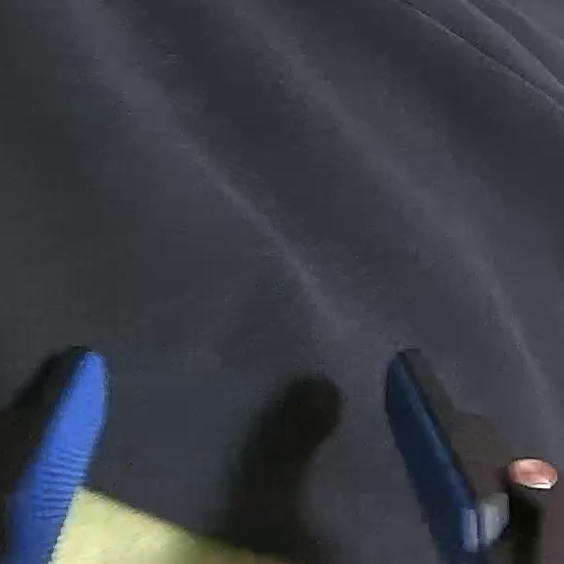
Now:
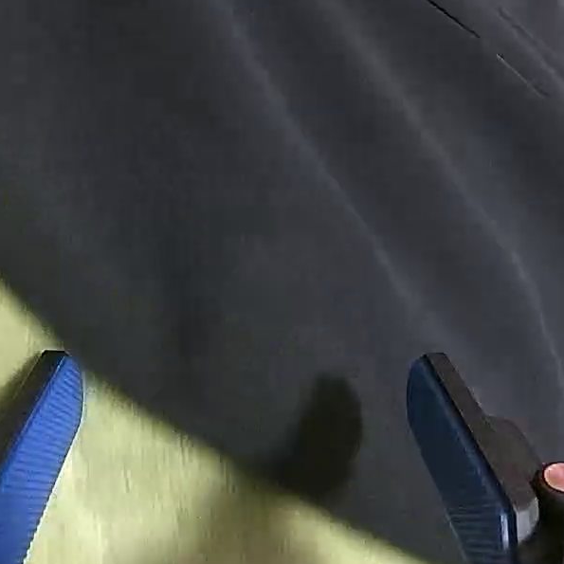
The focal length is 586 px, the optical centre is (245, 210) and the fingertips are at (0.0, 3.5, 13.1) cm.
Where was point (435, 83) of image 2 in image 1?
[353, 60]
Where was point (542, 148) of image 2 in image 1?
[484, 111]
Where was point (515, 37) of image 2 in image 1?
out of view
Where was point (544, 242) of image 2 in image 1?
[503, 212]
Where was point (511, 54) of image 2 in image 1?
[446, 15]
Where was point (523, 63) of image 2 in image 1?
[462, 23]
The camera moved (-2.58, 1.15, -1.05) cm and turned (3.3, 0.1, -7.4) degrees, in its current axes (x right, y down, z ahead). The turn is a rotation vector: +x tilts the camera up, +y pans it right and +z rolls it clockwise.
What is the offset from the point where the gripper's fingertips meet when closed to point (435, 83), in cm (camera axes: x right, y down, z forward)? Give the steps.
In image 1: (353, 60)
Lens distortion: too large to triangulate
Estimated depth: about 19.8 cm
Right of the camera: about 6.8 cm
Down from the camera: about -4.5 cm
Offset = (right, down, depth) - fingertips = (6.8, -4.5, 19.8) - (0.0, 3.5, 13.1) = (6.8, -8.0, 6.7) cm
Is that point where the fingertips would close? no
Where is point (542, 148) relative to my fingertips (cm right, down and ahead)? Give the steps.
In image 1: (484, 111)
Lens distortion: too large to triangulate
Estimated depth: about 21.1 cm
Right of the camera: about 11.8 cm
Down from the camera: about -2.5 cm
Offset = (right, down, depth) - fingertips = (11.8, -2.5, 21.1) - (0.0, 3.5, 13.1) = (11.8, -6.0, 8.0) cm
Is that point where the fingertips would close? no
